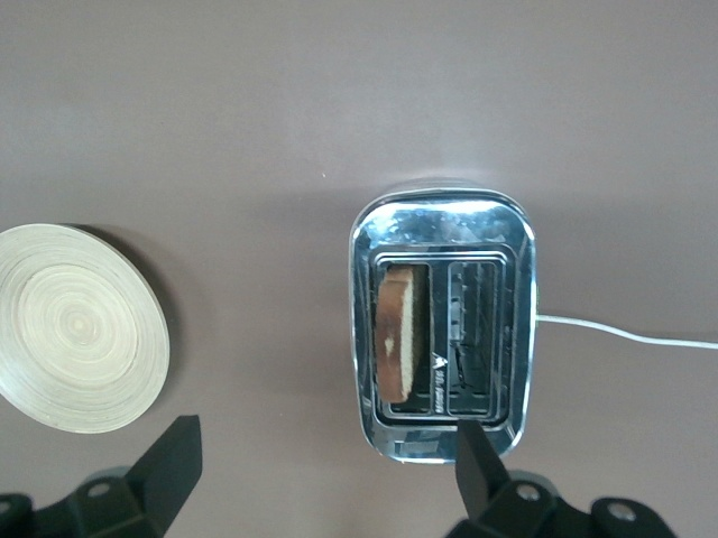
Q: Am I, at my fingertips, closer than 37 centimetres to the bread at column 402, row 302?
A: yes
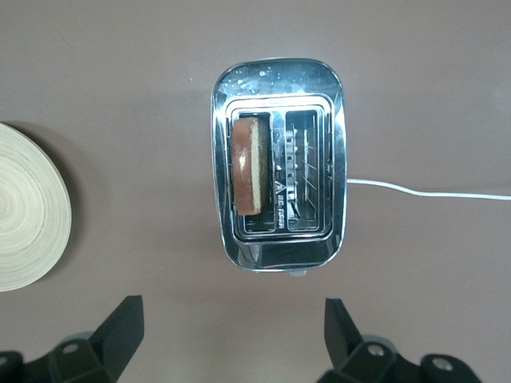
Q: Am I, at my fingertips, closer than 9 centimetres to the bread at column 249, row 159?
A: no
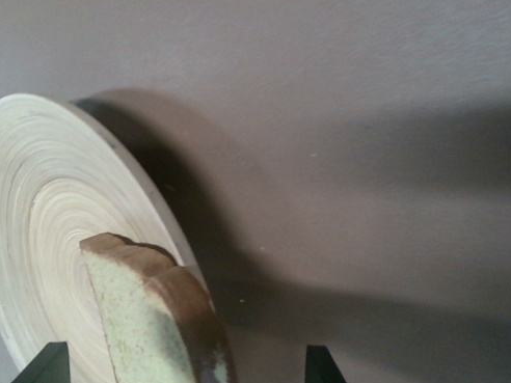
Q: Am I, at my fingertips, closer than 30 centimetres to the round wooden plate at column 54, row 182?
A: yes
